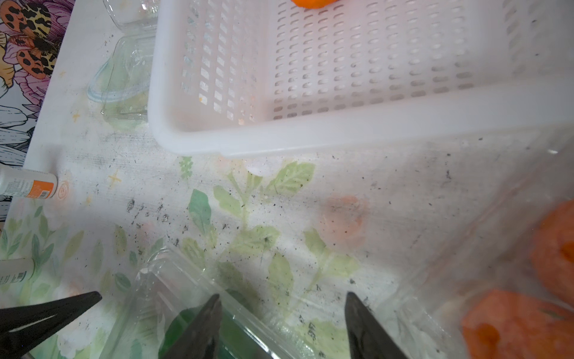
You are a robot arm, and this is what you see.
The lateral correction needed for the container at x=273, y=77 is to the left.
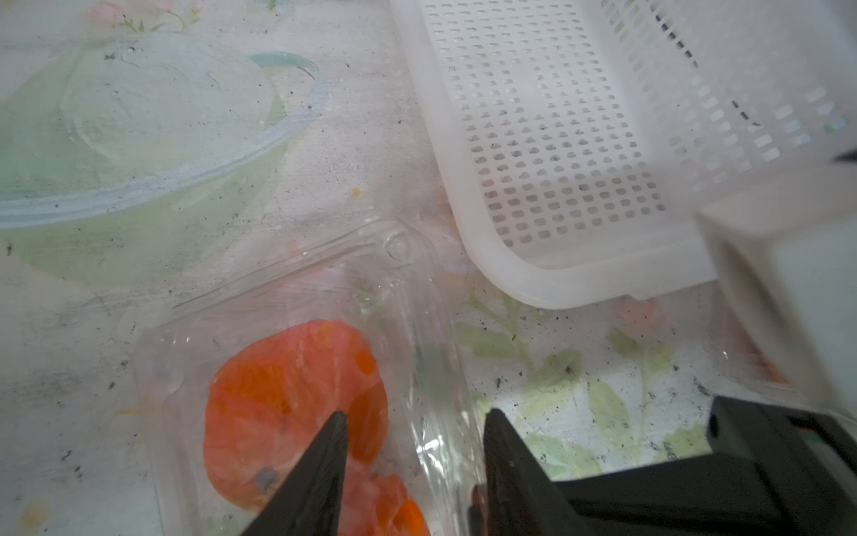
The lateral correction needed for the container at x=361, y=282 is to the left.
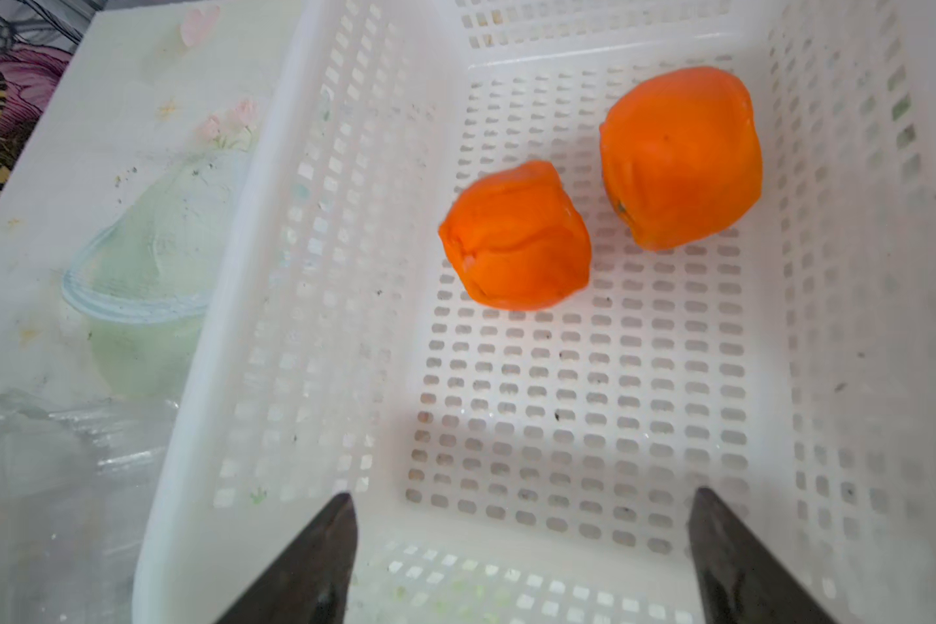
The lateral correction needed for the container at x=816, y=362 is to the right.
